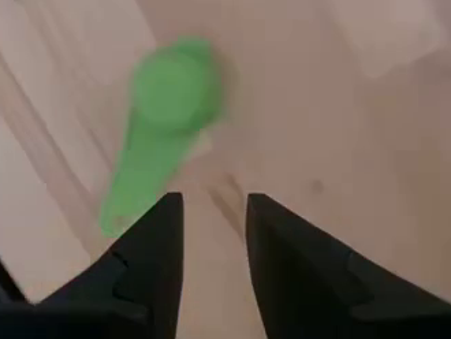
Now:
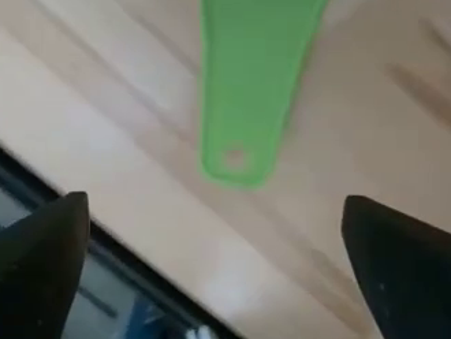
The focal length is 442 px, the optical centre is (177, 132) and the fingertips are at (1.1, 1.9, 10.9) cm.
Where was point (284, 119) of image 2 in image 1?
[153, 205]
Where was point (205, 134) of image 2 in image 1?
[106, 205]
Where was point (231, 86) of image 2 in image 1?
[130, 180]
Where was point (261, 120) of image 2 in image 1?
[140, 203]
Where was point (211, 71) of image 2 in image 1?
[121, 170]
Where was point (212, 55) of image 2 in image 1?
[124, 162]
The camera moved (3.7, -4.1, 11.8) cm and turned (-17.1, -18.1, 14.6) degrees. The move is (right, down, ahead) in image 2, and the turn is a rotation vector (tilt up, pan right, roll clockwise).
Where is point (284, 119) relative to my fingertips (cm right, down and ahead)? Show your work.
Same point in image 1: (153, 205)
Lens distortion: small
Without the rotation = (153, 205) rotated by (17.1, 18.1, -14.6) degrees = (297, 58)
Parallax in y = 58 - 119 = -61 px
Pixels from centre = 58 - 132 = -74 px
Depth = (focal length * move down - pixels from centre * move ahead) / parallax = (442 * (-4.1) - (-74) * 11.8) / (-61) = (-1812.2 - (-873.2)) / (-61) = -939 / (-61) = 15.4 cm
Right of the camera = (x - centre x) * depth / focal length = (284 - 177) * 15.4 / 442 = 3.7 cm
Down from the camera = (y - centre y) * depth / focal length = (119 - 132) * 15.4 / 442 = -0.5 cm
Offset = (right, down, depth) - fingertips = (3.7, -0.5, 15.4) - (1.1, 1.9, 10.9) = (2.6, -2.4, 4.5) cm
If I closed now, would that point be between the fingertips? no
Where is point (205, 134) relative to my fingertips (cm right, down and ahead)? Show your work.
Same point in image 1: (106, 205)
Lens distortion: small
Without the rotation = (106, 205) rotated by (17.1, 18.1, -14.6) degrees = (250, 70)
Parallax in y = 70 - 134 = -64 px
Pixels from centre = 70 - 132 = -62 px
Depth = (focal length * move down - pixels from centre * move ahead) / parallax = (442 * (-4.1) - (-62) * 11.8) / (-64) = (-1812.2 - (-731.6)) / (-64) = -1080.6 / (-64) = 16.9 cm
Right of the camera = (x - centre x) * depth / focal length = (205 - 177) * 16.9 / 442 = 1.1 cm
Down from the camera = (y - centre y) * depth / focal length = (134 - 132) * 16.9 / 442 = 0.1 cm
Offset = (right, down, depth) - fingertips = (1.1, 0.1, 16.9) - (1.1, 1.9, 10.9) = (0.0, -1.8, 6.0) cm
If I closed now, would that point be between the fingertips? no
